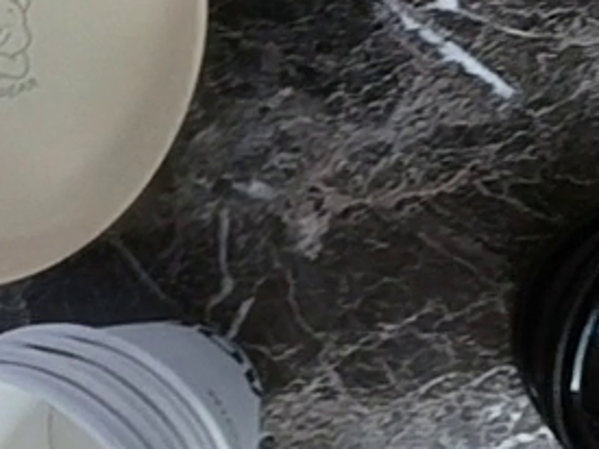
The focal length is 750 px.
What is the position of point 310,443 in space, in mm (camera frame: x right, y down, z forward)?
(5, 83, 275)

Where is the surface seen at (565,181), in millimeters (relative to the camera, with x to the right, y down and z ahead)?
(98, -15, 263)

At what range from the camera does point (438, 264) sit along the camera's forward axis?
0.27 m

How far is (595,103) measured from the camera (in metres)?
0.26

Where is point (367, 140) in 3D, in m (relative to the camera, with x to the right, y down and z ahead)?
(0.025, -0.031, 0.272)

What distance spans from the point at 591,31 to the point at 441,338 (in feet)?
0.42

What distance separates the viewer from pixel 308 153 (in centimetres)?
27.5

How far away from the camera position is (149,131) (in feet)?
0.87

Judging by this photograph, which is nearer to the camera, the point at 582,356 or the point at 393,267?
the point at 582,356

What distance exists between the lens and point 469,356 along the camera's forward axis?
26.8cm

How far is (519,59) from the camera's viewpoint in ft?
0.87

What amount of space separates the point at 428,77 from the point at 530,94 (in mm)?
39

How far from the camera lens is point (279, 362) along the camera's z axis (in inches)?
10.87

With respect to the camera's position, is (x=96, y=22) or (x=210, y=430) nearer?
(x=210, y=430)

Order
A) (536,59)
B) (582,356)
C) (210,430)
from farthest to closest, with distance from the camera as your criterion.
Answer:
(536,59) → (582,356) → (210,430)

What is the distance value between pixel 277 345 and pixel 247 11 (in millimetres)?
126

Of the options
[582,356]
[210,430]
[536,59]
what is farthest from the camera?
[536,59]

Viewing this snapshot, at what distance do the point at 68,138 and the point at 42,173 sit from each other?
17mm

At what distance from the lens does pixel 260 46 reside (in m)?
0.28

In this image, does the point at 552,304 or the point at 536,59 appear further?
the point at 536,59

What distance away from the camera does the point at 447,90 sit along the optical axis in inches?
10.56

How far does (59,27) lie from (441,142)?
15.5cm

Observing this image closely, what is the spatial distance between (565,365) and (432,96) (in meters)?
0.11
